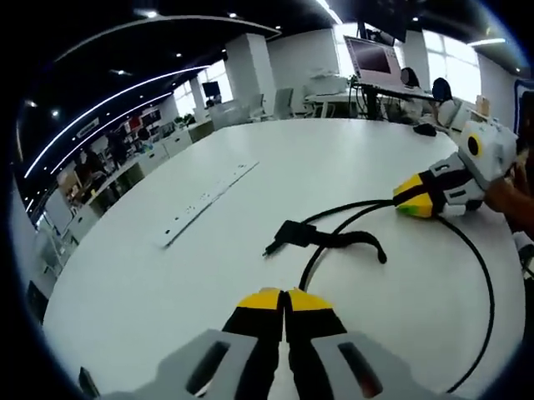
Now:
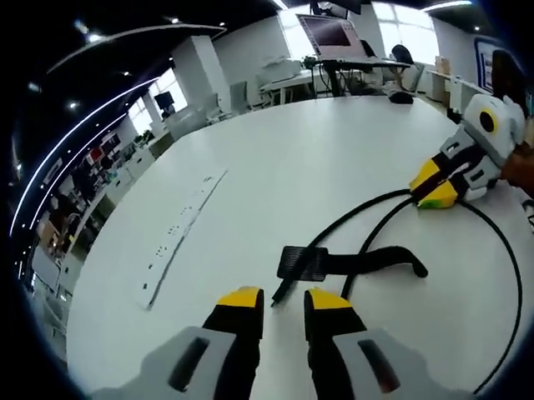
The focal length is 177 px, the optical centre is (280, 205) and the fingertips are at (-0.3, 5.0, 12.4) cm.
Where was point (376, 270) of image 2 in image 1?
[345, 247]
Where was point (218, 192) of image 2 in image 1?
[247, 177]
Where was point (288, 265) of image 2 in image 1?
[284, 232]
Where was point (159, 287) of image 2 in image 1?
[180, 234]
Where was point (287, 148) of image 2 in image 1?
[312, 155]
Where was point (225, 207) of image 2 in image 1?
[251, 187]
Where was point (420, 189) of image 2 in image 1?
[401, 196]
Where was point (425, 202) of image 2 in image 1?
[403, 207]
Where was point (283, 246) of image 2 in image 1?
[285, 220]
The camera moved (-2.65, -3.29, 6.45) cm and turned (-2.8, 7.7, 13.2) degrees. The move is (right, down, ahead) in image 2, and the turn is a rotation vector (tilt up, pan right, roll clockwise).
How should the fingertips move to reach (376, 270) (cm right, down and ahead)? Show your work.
Same point in image 1: (345, 247)
Lens distortion: too large to triangulate
Depth by eye ≈ 13.3 cm
Right of the camera ≈ 8.6 cm
Down from the camera ≈ 5.8 cm
Offset = (right, down, depth) - fingertips = (8.6, 5.8, 13.3) - (-0.3, 5.0, 12.4) = (8.9, 0.8, 0.9) cm
Between the fingers? no
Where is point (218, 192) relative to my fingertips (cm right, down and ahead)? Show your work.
Same point in image 1: (247, 177)
Lens distortion: small
Without the rotation = (247, 177) rotated by (2.8, -7.7, -13.2) degrees = (215, 178)
Disparity in y = 178 - 192 = -14 px
Pixels from centre = 178 - 205 = -27 px
Depth = (focal length · move down - pixels from centre · move ahead) / disparity = (177 · (-3.29) - (-27) · 6.45) / (-14) = (-582.33 - (-174.15)) / (-14) = -408.18 / (-14) = 29.2 cm
Right of the camera ≈ -10.8 cm
Down from the camera ≈ -2.1 cm
Offset = (right, down, depth) - fingertips = (-10.8, -2.1, 29.2) - (-0.3, 5.0, 12.4) = (-10.5, -7.1, 16.8) cm
Between the fingers? no
